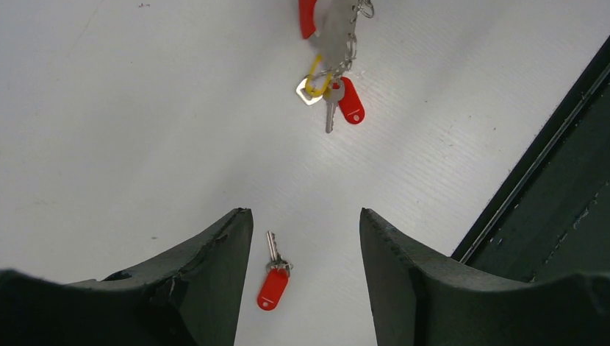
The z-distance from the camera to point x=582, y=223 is 335mm.
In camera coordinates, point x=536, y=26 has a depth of 322mm.
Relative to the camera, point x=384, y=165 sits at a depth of 333mm.
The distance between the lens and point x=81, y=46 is 329mm.
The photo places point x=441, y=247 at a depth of 339mm.
